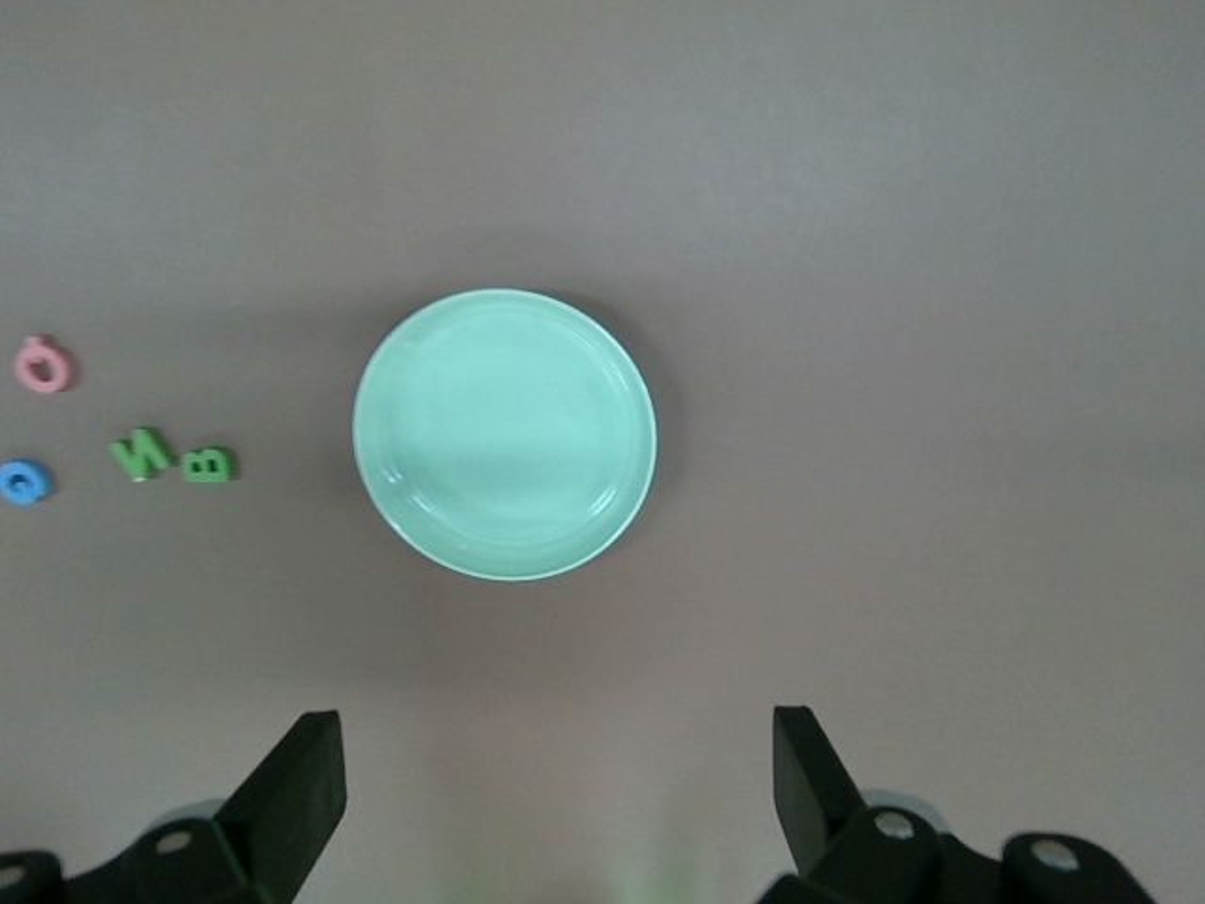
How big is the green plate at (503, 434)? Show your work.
Actual size ≈ 19.7 cm
Edge pixels: (354, 435), (654, 435)
Apparent size = 654 − 354 = 300 px
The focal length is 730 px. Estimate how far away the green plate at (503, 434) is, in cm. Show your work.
Depth = focal length × actual size ÷ apparent size = 730 × 19.7 ÷ 300 = 47.9 cm
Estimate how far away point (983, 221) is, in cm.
45.6
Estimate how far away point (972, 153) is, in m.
0.45
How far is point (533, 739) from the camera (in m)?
0.58
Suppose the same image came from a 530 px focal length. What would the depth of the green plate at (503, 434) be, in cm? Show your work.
Depth = focal length × actual size ÷ apparent size = 530 × 19.7 ÷ 300 = 34.8 cm
